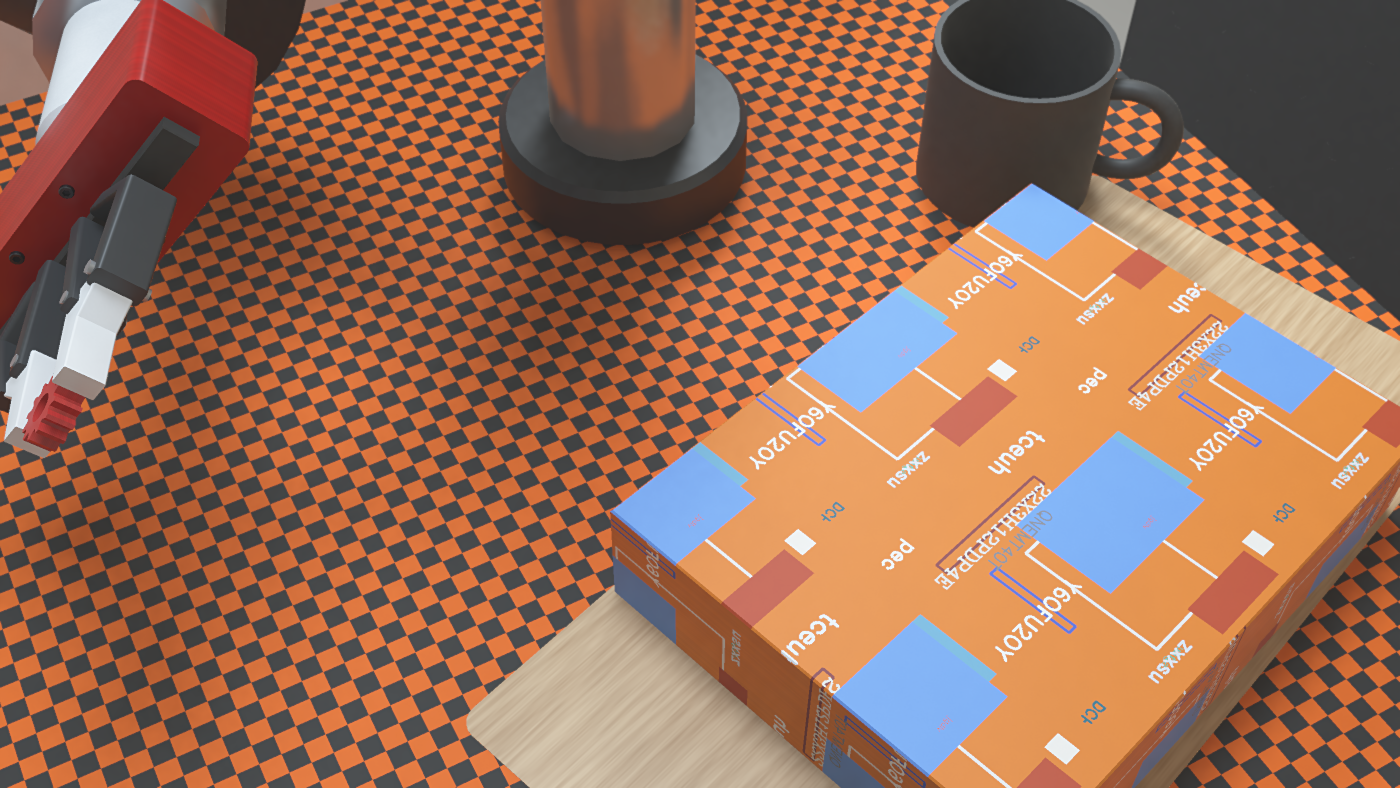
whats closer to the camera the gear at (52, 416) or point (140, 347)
the gear at (52, 416)
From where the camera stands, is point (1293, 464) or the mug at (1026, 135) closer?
point (1293, 464)
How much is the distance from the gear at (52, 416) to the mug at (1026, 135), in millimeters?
around 452 millimetres
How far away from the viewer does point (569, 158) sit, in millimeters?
around 793 millimetres
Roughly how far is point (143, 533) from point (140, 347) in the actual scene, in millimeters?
around 106 millimetres
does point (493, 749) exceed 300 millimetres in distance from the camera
yes
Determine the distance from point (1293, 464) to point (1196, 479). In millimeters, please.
around 40 millimetres
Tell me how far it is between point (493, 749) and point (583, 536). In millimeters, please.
around 103 millimetres
